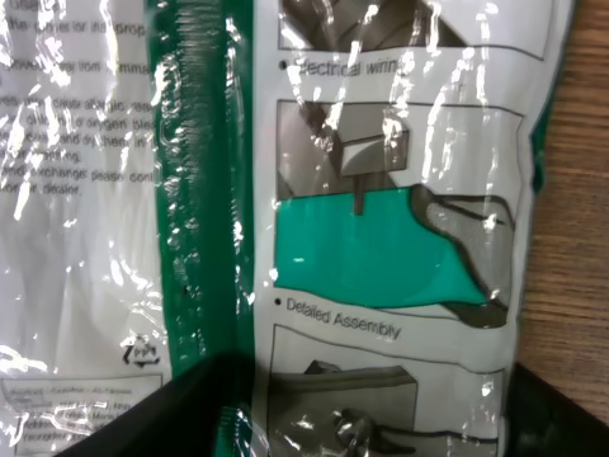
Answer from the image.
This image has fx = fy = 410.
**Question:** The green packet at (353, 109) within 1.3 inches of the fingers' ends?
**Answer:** no

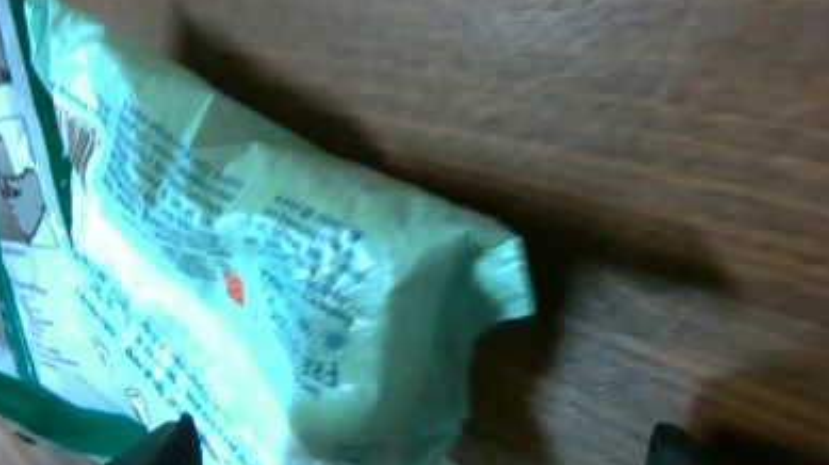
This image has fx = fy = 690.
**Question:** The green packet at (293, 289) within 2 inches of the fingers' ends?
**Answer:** yes

